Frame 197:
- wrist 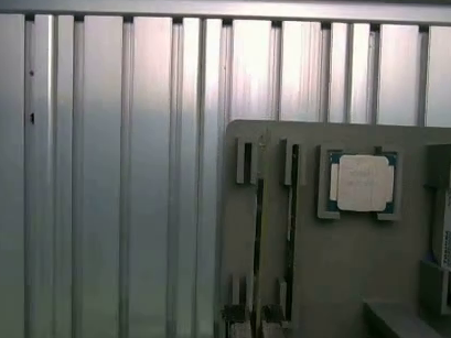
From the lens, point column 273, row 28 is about 35.3 cm away.
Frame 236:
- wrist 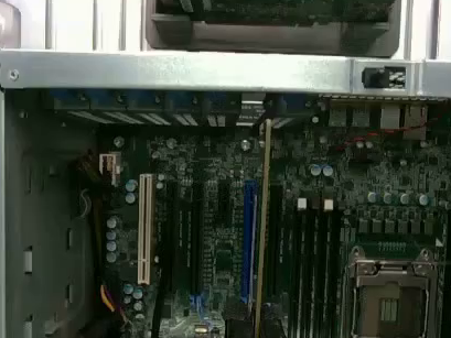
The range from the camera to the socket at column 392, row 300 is 35.2 cm.
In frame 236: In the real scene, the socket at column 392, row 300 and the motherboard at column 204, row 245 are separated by 16.1 cm, point to point.
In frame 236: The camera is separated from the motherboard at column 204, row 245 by 35.3 cm.
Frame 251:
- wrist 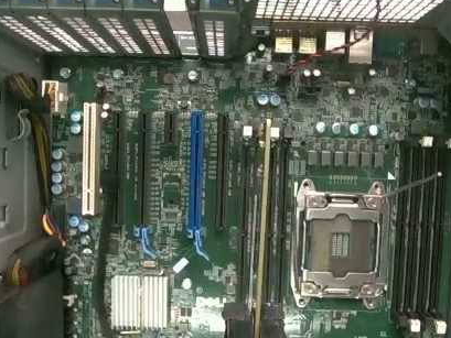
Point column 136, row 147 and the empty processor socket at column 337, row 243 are 17.8 cm apart.
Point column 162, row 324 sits 34.3 cm from the camera.
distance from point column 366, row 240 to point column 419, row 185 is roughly 6.1 cm
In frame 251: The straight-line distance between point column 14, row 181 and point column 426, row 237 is 31.6 cm.
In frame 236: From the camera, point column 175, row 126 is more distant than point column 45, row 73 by 15.0 cm.
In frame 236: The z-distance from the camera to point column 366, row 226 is 35.3 cm.
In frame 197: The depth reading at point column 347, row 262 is 34.5 cm.
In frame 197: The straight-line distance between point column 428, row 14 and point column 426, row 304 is 23.2 cm.
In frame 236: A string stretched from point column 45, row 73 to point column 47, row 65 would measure 0.4 cm.
